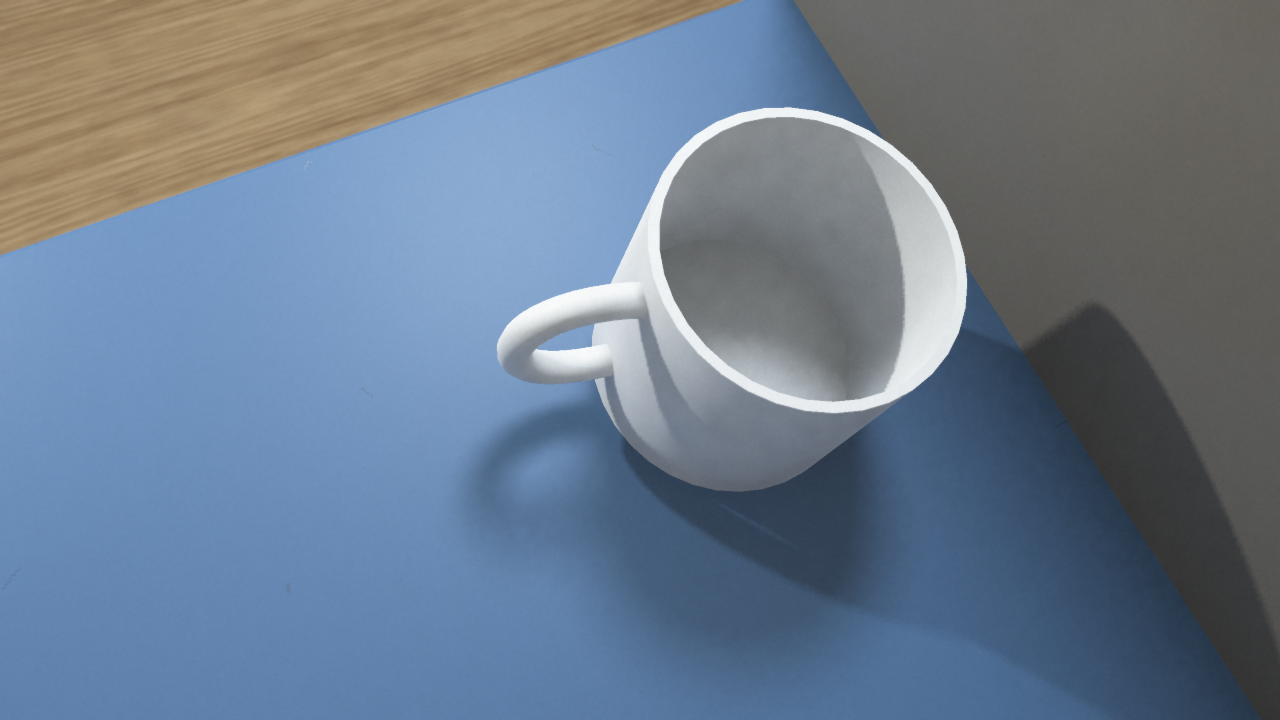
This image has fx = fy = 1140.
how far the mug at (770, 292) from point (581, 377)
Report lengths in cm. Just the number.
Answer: 8.1
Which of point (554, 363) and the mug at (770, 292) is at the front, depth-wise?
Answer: point (554, 363)
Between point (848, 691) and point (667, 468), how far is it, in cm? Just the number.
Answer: 8.7
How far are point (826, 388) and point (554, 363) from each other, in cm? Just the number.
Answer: 9.7
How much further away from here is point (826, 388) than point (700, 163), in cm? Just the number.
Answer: 5.3
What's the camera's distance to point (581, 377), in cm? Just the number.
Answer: 34.3
